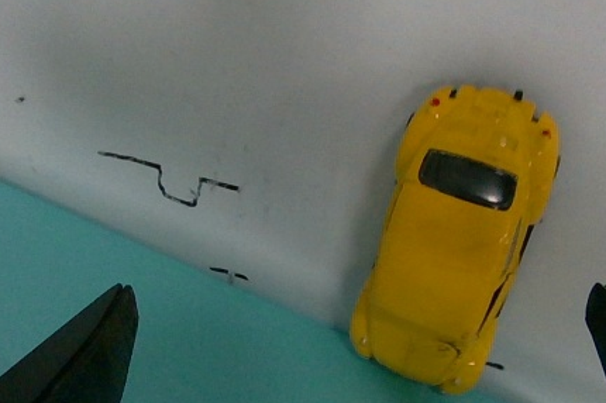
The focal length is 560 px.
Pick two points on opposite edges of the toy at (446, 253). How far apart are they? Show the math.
True size ~ 9.8 cm
Endpoints: (406, 376), (501, 91)
Size in pixels = sqrt((501 - 406)**2 + (376 - 91)**2) = 300 px
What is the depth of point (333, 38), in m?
0.191
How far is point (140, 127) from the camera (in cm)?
23.4
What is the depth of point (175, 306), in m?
0.217
